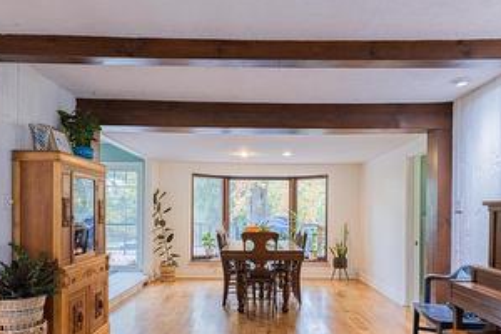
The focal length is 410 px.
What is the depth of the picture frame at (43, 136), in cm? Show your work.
Opposite edges: (41, 123), (41, 150)
True size ≈ 21.2 cm
Size in pixels = 150 − 123 = 27 px
Depth = focal length × true size / size in pixels = 410 × 21.2 / 27 = 321.9 cm
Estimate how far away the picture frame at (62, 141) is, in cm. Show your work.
Opposite edges: (51, 129), (71, 154)
True size ≈ 25.9 cm
Size in pixels = √((71 − 51)² + (154 − 129)²) = 32 px
Depth = focal length × true size / size in pixels = 410 × 25.9 / 32 = 331.8 cm
